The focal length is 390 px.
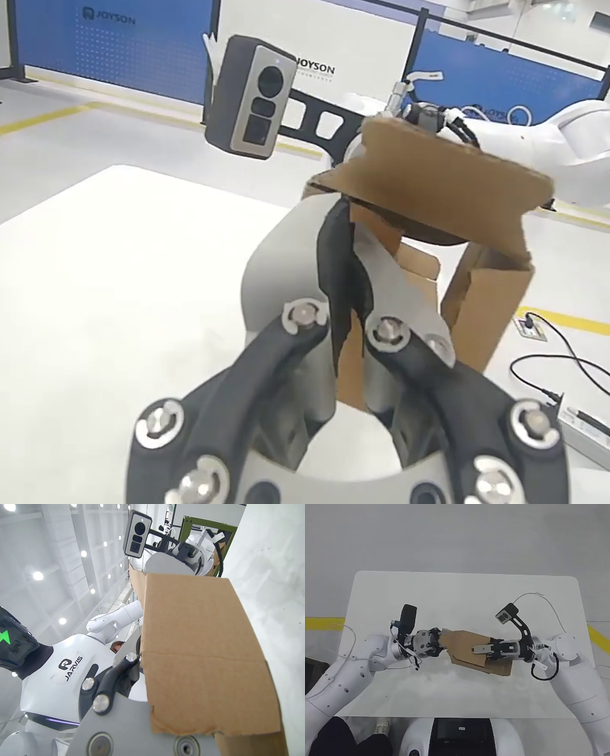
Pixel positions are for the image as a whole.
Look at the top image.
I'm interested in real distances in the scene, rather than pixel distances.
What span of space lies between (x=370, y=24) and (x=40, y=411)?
2893 millimetres

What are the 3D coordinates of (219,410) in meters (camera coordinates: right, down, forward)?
(-0.015, 0.028, 0.073)

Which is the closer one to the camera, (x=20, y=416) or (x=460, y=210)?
(x=460, y=210)

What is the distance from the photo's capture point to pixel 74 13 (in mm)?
2848

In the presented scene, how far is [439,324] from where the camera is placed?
8.8 cm

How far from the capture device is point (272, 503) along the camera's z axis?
0.06m

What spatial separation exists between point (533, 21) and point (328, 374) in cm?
700.1

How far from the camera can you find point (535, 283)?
6.485 ft

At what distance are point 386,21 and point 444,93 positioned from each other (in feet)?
2.17

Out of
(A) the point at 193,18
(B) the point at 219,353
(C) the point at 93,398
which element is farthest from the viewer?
(A) the point at 193,18

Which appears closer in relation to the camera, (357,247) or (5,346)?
(357,247)

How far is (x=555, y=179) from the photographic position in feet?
1.36

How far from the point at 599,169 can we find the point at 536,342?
1.37 meters

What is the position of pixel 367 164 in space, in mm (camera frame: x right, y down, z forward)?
(18, -25, 111)

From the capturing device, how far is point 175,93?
3052mm

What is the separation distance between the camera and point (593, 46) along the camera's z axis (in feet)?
15.29

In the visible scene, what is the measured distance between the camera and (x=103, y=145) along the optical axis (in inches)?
93.48
